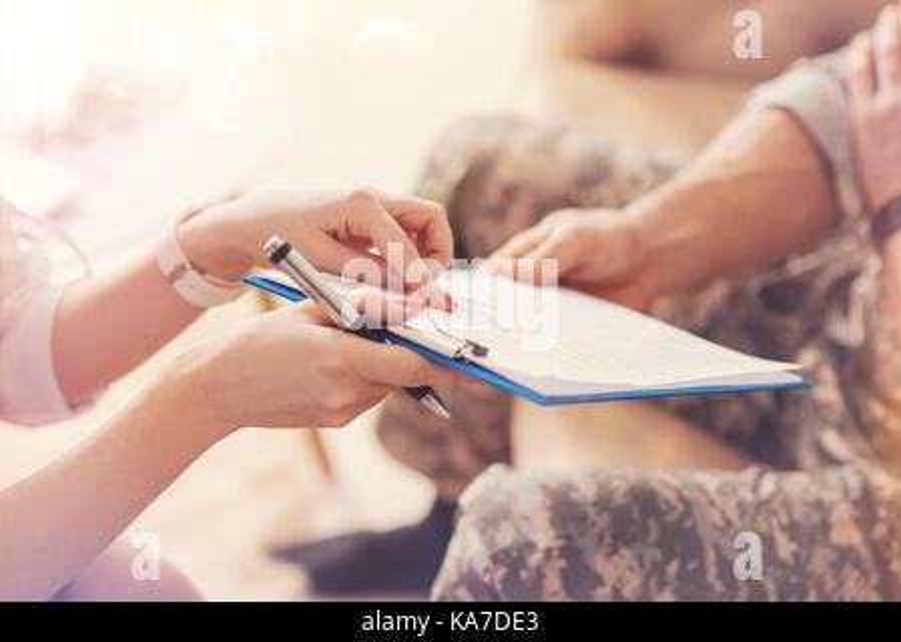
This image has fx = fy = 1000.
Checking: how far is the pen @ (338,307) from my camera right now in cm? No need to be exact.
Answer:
51 centimetres.
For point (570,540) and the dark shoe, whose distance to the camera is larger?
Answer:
The dark shoe.
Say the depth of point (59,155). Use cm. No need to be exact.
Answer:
77 centimetres.
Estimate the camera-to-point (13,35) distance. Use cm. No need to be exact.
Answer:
73 centimetres.
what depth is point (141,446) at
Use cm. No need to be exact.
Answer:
53 centimetres.
